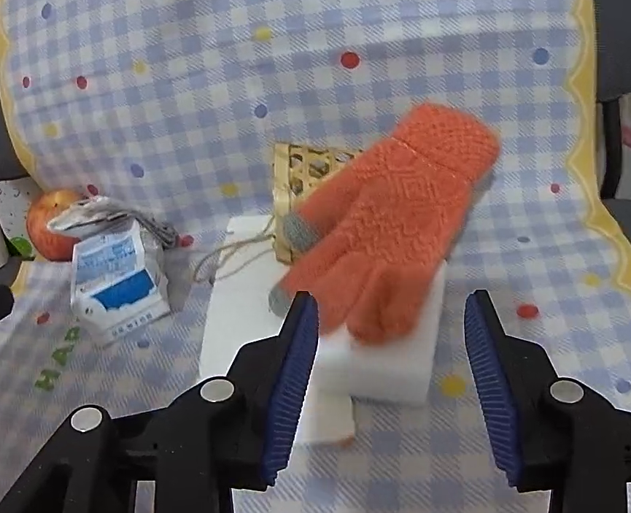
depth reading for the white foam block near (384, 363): 22.8 centimeters.
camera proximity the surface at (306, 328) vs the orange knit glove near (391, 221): The surface at (306, 328).
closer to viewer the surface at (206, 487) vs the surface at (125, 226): The surface at (206, 487).
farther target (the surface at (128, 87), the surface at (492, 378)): The surface at (128, 87).
